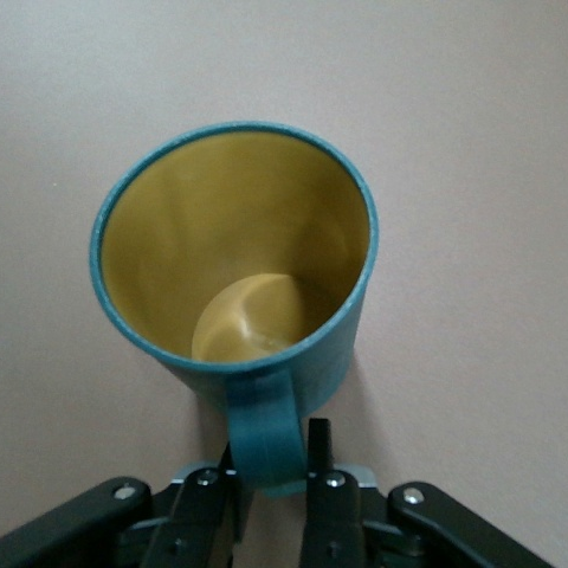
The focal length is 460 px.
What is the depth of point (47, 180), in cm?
28.4
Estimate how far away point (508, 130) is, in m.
0.265
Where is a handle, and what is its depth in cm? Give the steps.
Position in the image: (266, 440)
Edges: (229, 440), (300, 428)
Size in the image = sqrt((300 - 229)**2 + (440 - 428)**2) = 72 px
True size ~ 1.8 cm
Distance = focal length * true size / size in the image = 460 * 1.8 / 72 = 11.5 cm
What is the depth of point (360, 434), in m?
0.199
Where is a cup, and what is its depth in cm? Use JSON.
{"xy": [232, 247], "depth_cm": 19.9}
